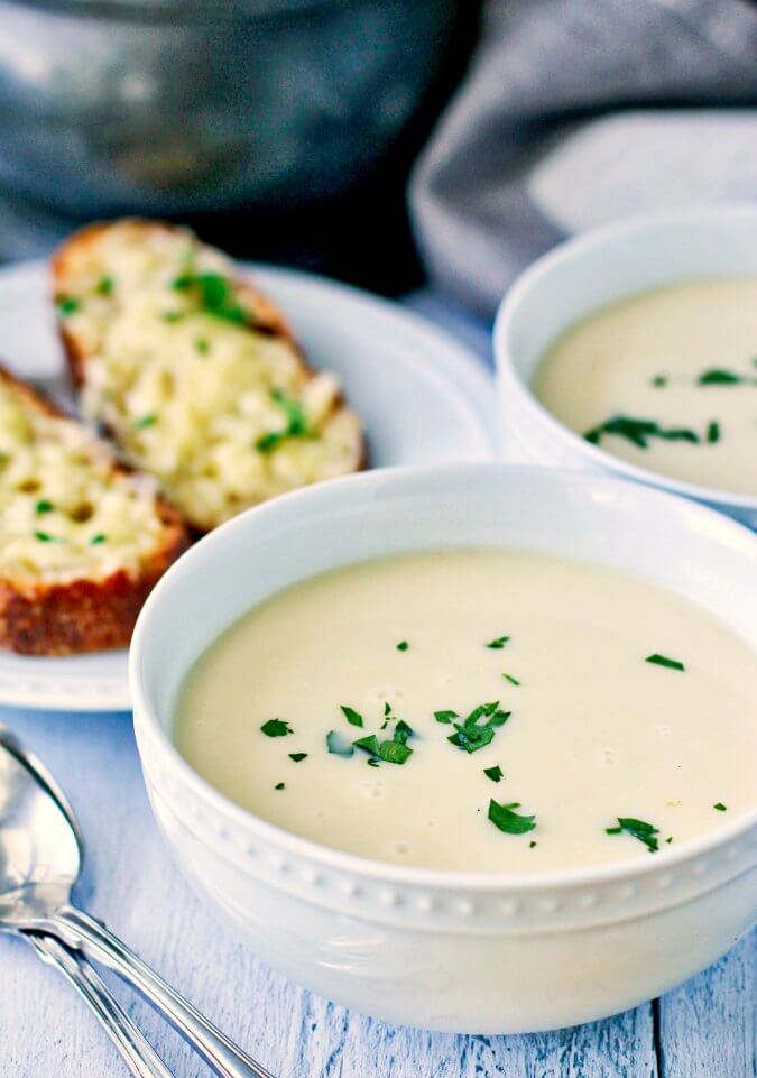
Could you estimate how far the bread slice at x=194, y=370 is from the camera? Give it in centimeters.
About 55.5 cm
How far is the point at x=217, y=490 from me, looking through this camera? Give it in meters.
About 0.535 m
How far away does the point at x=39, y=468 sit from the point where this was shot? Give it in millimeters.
About 529 mm
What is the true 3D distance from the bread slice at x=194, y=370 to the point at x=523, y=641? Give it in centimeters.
About 16.1 cm
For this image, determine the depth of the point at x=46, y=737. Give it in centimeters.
About 48.2 cm
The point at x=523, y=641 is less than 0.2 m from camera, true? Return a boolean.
False
